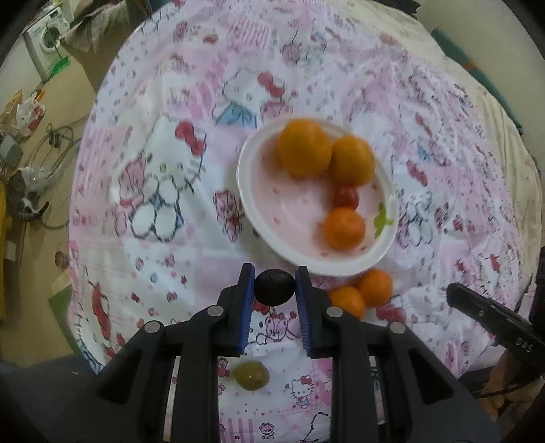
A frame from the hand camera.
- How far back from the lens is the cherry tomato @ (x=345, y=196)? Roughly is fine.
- The depth is 9 inches.
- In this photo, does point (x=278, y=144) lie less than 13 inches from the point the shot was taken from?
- yes
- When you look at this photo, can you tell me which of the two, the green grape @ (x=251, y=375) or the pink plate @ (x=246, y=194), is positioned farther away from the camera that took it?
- The pink plate is more distant.
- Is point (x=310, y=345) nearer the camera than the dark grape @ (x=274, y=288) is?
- yes
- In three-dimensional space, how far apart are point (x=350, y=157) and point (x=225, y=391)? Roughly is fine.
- The distance is about 11 inches.
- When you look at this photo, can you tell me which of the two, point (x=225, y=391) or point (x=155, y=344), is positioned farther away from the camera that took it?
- Point (x=225, y=391) is deeper.
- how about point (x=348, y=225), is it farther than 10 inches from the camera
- no
